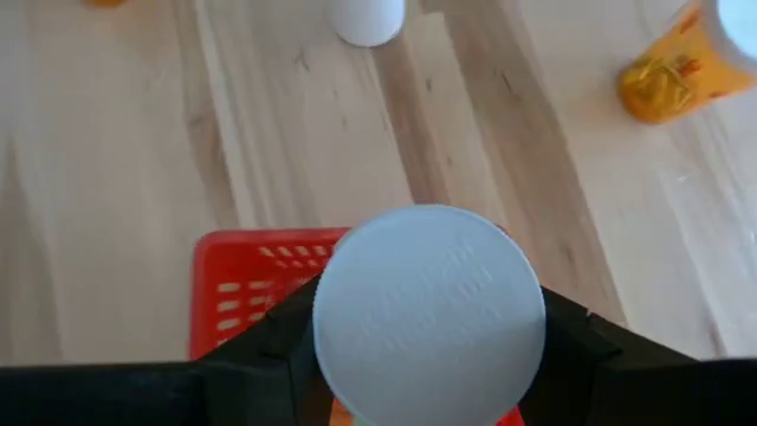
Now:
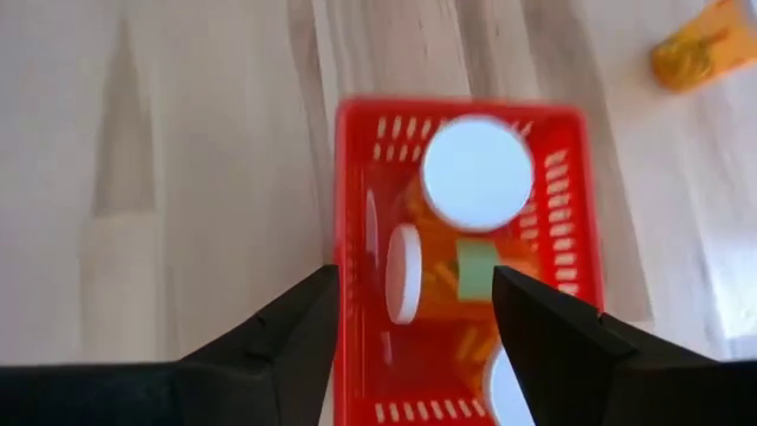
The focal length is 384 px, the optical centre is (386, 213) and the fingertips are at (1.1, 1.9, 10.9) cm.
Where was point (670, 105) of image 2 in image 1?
[648, 136]
